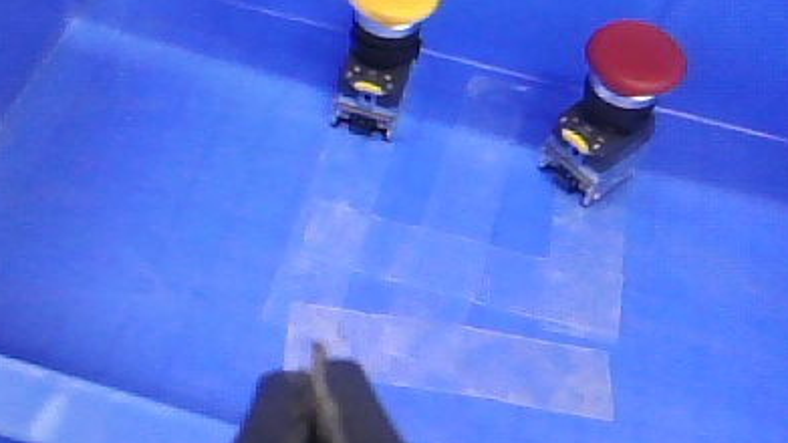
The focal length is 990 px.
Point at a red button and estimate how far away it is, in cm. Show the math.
Location: (633, 57)
Edge pixels: (587, 58), (686, 58)
Apparent size = 686 − 587 = 99 px
Real size ≈ 3.8 cm
Distance = focal length × real size / apparent size = 990 × 3.8 / 99 = 38.0 cm
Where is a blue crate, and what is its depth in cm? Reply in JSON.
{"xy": [7, 192], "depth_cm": 41.8}
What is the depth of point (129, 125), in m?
0.449
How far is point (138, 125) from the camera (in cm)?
44.9
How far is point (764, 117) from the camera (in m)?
0.468
